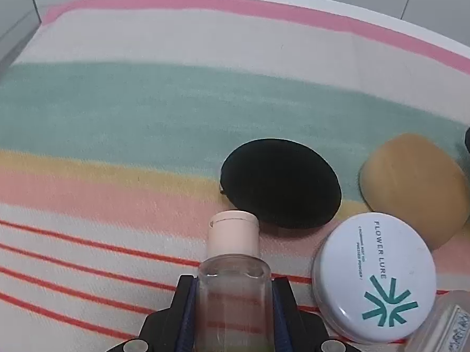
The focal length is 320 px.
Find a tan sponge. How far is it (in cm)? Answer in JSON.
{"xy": [418, 189], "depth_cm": 14.2}
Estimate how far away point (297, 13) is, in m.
0.241
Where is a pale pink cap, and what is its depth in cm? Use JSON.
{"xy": [233, 235], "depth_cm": 12.0}
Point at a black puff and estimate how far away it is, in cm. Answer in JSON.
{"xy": [281, 181], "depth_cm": 14.6}
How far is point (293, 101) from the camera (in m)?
0.185
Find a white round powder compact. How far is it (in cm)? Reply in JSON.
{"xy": [375, 284], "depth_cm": 11.7}
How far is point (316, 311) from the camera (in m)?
0.127
